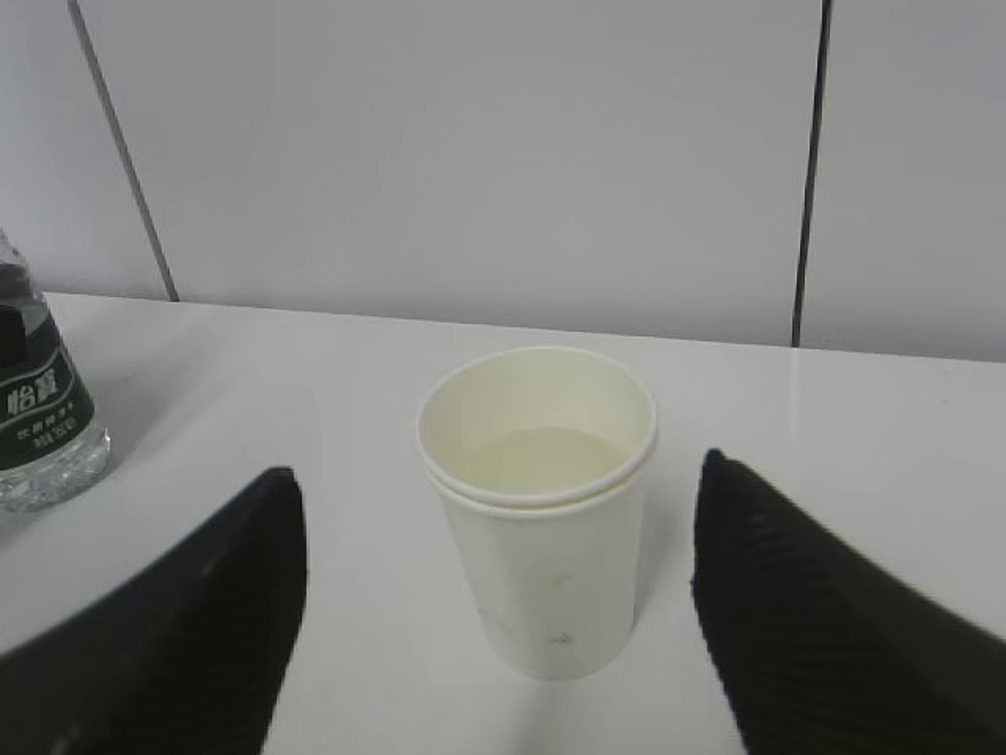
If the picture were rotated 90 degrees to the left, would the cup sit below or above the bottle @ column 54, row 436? above
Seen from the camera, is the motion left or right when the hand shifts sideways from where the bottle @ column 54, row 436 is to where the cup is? right
